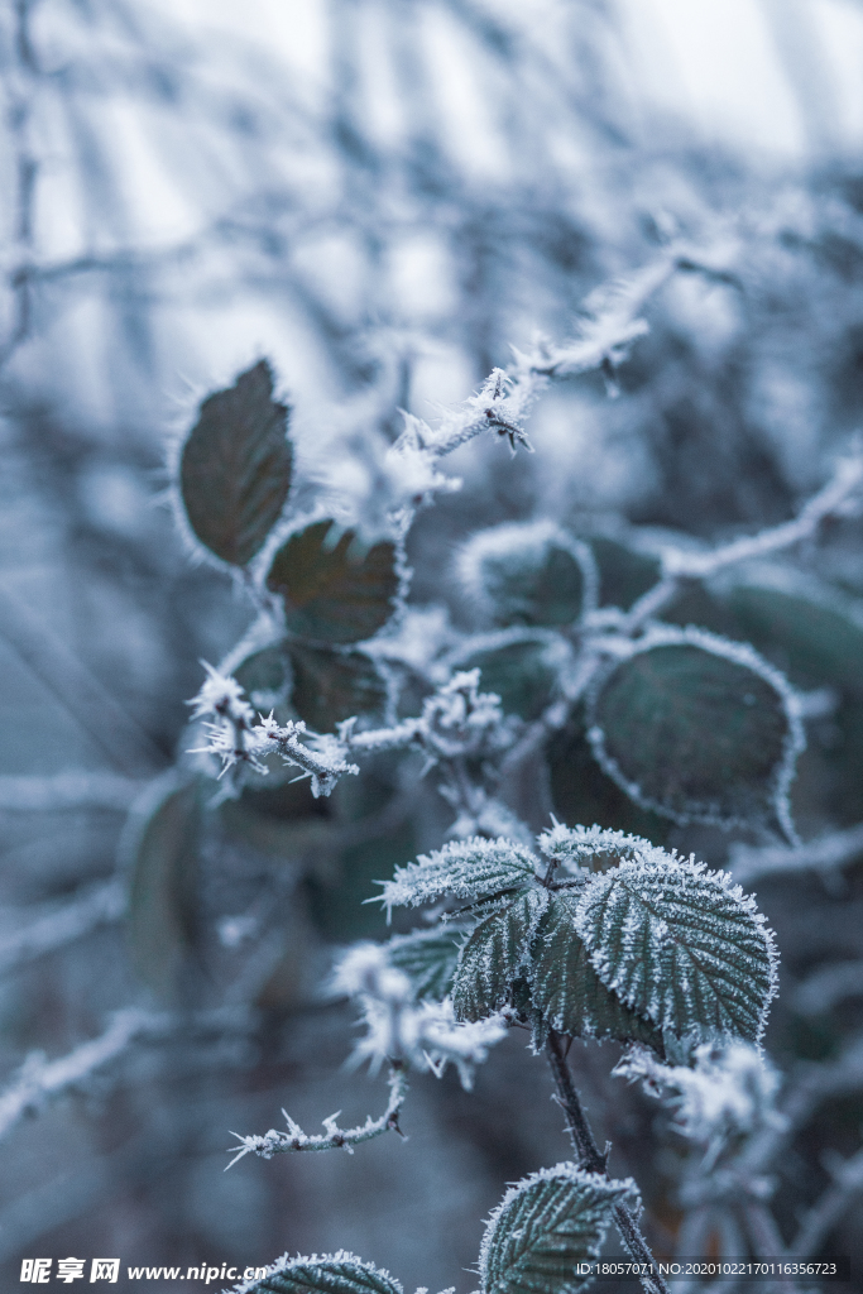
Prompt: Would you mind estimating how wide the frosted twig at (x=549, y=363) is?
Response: 7 millimetres

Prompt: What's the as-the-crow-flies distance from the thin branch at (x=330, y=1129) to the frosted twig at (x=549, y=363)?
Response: 144 millimetres

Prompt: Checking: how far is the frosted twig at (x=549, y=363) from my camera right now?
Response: 197 millimetres

